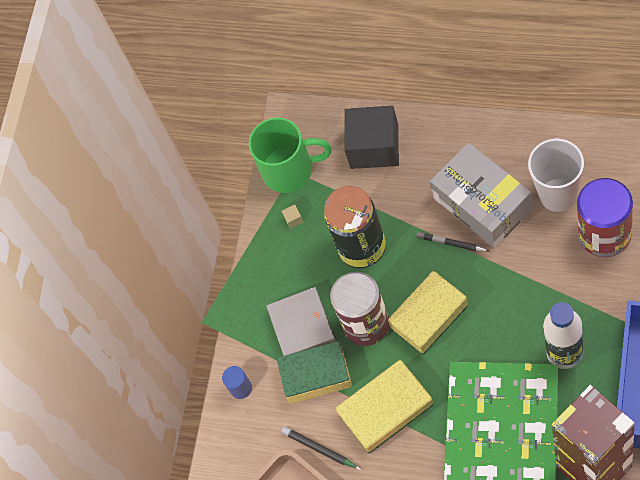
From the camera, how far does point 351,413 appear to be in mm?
2148

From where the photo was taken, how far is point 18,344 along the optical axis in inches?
82.96

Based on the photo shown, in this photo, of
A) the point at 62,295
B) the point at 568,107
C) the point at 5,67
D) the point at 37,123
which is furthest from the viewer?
the point at 5,67

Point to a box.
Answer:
(300, 322)

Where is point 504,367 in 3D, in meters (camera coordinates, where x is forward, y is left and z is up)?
(2.151, -0.251, -0.173)

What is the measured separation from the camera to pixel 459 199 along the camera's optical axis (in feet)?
7.269

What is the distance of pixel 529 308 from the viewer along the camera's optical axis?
219.7 cm

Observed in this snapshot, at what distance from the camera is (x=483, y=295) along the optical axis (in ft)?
7.269

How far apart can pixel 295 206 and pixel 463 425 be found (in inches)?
16.19

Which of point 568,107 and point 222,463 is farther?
point 568,107

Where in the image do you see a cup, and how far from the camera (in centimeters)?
[556, 172], 224.9 centimeters

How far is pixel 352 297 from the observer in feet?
6.938

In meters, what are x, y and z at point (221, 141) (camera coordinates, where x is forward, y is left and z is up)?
(3.081, 0.192, 0.192)

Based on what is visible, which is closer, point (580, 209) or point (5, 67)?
point (580, 209)

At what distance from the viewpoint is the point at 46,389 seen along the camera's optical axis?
2218mm

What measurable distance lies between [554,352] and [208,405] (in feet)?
1.606

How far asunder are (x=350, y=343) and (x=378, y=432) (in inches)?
5.87

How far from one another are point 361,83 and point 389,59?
0.242 ft

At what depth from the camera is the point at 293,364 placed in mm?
2184
